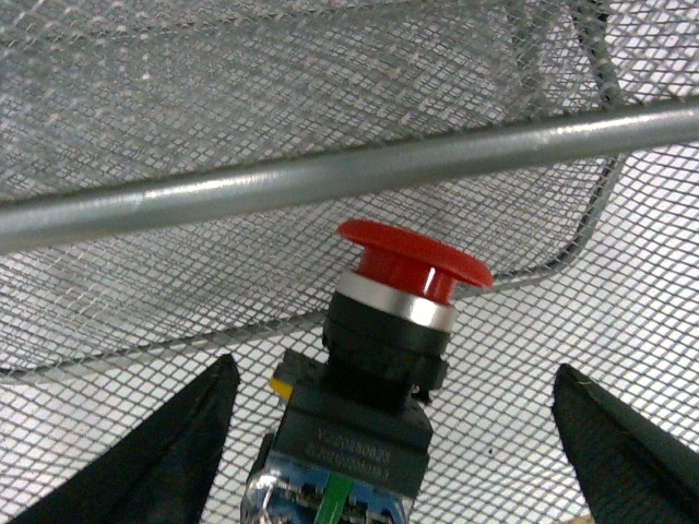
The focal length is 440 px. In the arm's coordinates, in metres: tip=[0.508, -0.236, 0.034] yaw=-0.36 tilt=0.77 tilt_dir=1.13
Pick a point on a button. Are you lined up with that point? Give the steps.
Button: pixel (377, 361)
Spot straight below the gripper: (387, 360)
Error right in the image ~ -0.004 m
Error up in the image ~ 0.000 m
Image right, in the arm's axes = (cos(yaw), sin(yaw)) = (cos(-0.36), sin(-0.36)) = (0.936, -0.352)
Image up, in the arm's axes = (-sin(yaw), cos(yaw)) = (0.352, 0.936)
Move = error right * image right + error up * image up = -0.004 * (0.936, -0.352) + 0.000 * (0.352, 0.936) = (-0.004, 0.001) m
New position = tip + move = (0.508, -0.236) + (-0.004, 0.001) = (0.504, -0.235) m
Length of the move = sqrt((-0.004)**2 + 0.001**2) = 0.004 m
Lined up (within 0.02 m)? 0.004 < 0.02, so yes
